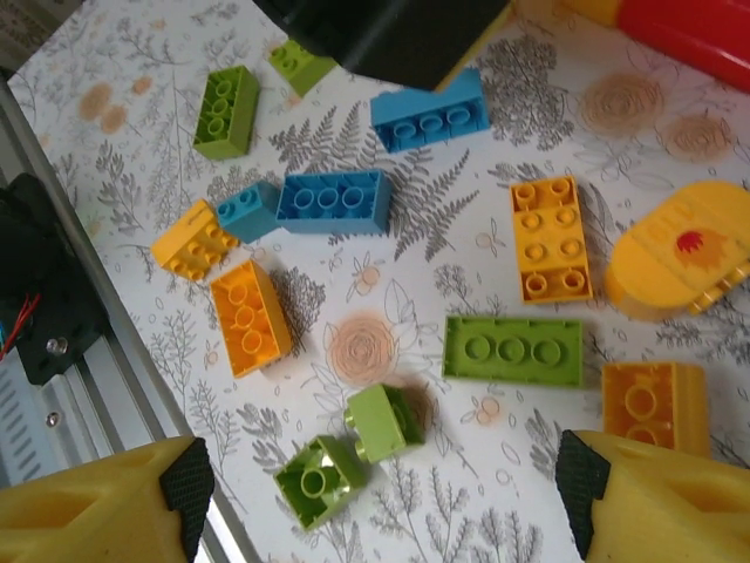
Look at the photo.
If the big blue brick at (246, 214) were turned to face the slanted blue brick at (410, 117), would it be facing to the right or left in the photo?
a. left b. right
b.
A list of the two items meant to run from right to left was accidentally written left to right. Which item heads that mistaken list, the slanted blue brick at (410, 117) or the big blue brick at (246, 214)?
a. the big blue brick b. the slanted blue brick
a.
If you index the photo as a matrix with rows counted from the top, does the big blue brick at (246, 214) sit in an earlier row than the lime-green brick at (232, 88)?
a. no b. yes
a.
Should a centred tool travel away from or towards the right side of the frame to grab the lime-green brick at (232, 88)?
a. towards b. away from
b.
